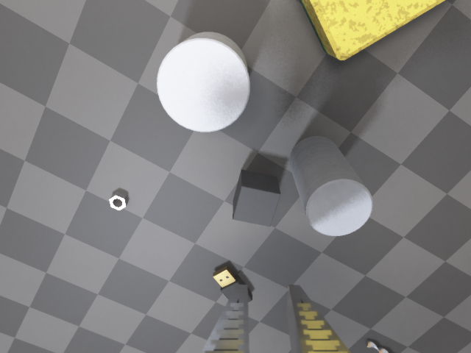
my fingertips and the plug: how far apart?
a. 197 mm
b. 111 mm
b. 111 mm
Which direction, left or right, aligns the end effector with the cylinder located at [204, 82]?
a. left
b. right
a. left
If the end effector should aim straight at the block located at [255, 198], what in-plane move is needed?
Left: 3 mm, up: 8 mm.
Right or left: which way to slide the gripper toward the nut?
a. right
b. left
b. left
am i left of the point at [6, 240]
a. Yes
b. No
b. No
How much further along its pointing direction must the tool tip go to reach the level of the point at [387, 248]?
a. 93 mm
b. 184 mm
a. 93 mm
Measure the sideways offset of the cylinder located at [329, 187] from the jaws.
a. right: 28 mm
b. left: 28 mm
a. right: 28 mm
